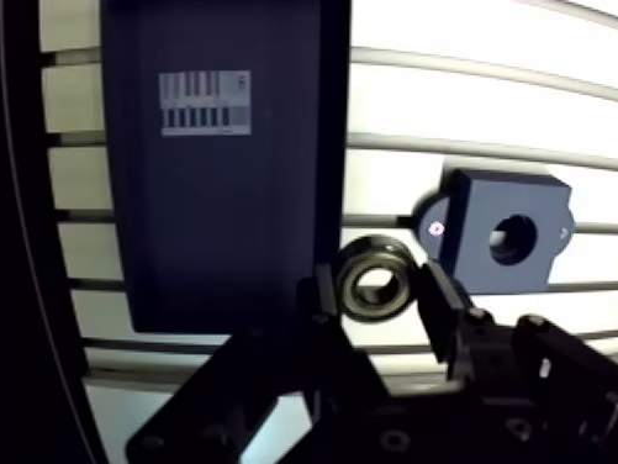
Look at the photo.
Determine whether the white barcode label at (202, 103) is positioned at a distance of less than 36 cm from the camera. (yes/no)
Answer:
yes
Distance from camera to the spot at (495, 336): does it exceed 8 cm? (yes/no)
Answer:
yes
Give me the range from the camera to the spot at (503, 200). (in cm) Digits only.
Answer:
26.3
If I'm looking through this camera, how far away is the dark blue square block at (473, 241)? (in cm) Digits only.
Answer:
27.2
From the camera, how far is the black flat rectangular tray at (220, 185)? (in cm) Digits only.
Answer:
26.6
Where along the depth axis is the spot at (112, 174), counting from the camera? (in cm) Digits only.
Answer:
23.3
